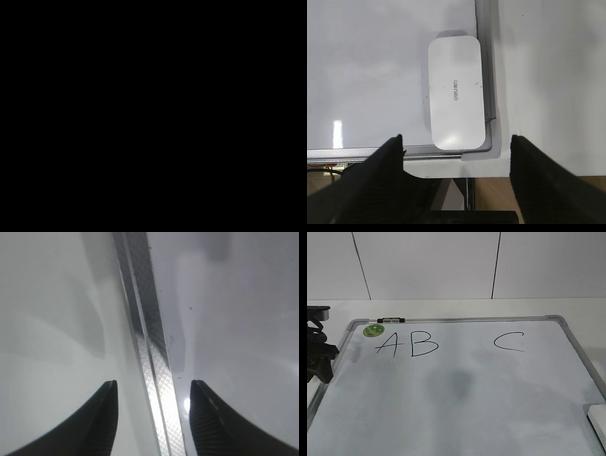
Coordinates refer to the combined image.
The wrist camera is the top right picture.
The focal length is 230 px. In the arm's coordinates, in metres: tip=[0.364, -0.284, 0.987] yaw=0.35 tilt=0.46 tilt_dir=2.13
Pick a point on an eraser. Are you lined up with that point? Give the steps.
Eraser: pixel (456, 107)
Going straight down, the gripper lands at: (466, 127)
Error right in the picture ≈ -0.010 m
Error up in the picture ≈ 0.024 m
Picture right, in the arm's axes = (cos(yaw), sin(yaw)) = (cos(0.35), sin(0.35)) = (0.939, 0.343)
Picture up, in the arm's axes = (-sin(yaw), cos(yaw)) = (-0.343, 0.939)
Move = error right × picture right + error up × picture up = -0.010 × (0.939, 0.343) + 0.024 × (-0.343, 0.939) = (-0.018, 0.019) m
New position = tip + move = (0.364, -0.284) + (-0.018, 0.019) = (0.346, -0.265) m
Distance to move = √((-0.018)² + 0.019²) = 0.026 m
Lined up (within 0.02 m)? 0.026 ≥ 0.02, so no
